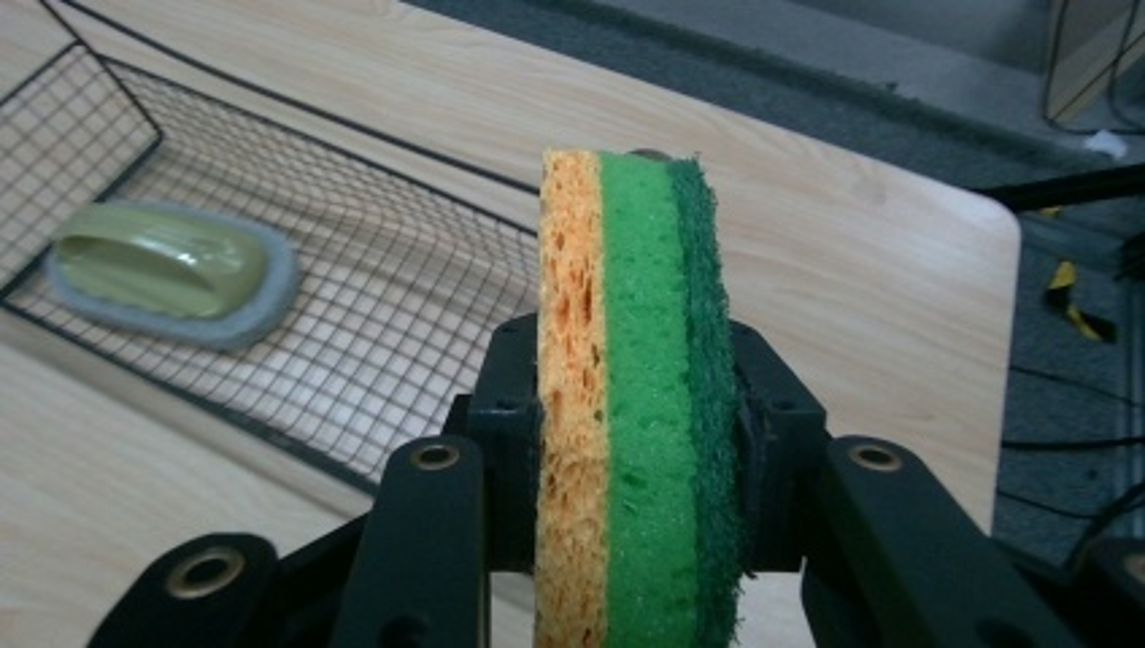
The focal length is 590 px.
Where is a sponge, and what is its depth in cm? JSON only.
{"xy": [638, 506], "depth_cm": 7.2}
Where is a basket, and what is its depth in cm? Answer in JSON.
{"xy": [419, 263], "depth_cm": 37.0}
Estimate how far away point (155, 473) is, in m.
0.310
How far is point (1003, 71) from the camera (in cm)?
133.8
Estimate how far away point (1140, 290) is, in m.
1.141
